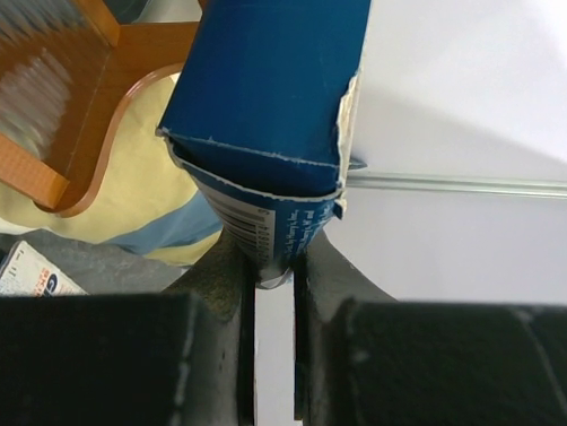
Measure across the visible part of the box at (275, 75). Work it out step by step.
Real size ≈ 2.9 cm
Endpoints: (186, 62), (357, 88)
Size in the image = √((357 − 186)² + (88 − 62)²) = 173 px
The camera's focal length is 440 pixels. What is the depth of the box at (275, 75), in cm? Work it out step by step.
Depth = focal length × real size ÷ size in the image = 440 × 2.9 ÷ 173 = 7.4 cm
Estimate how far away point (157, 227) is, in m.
0.466
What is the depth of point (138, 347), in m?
0.032
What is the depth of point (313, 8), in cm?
7.7
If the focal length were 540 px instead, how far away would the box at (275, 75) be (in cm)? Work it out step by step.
Depth = focal length × real size ÷ size in the image = 540 × 2.9 ÷ 173 = 9.1 cm
